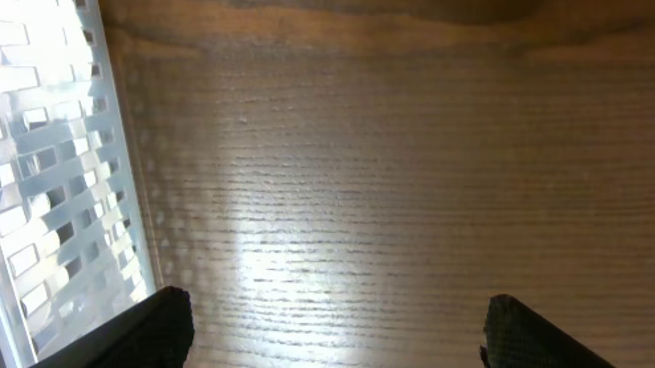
depth to the point at (645, 188): 18.7 cm
the point at (53, 102) depth value: 16.3 cm
camera depth of the point at (236, 151): 19.9 cm
further back: the point at (418, 351) or the point at (599, 4): the point at (418, 351)
camera depth of the point at (289, 156): 19.8 cm
depth at the point at (56, 227): 15.9 cm
